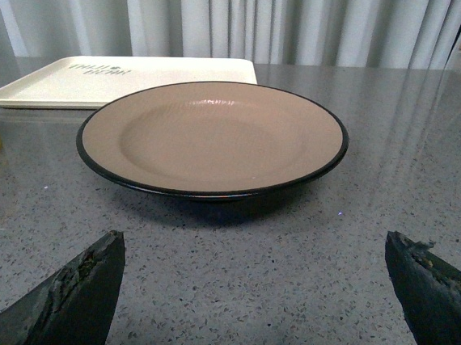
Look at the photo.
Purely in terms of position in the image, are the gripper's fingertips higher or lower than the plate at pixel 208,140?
lower

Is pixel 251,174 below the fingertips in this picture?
no

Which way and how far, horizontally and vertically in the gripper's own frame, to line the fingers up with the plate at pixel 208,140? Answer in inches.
left by 0.9 / down by 2.6

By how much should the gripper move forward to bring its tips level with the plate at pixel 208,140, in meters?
0.216

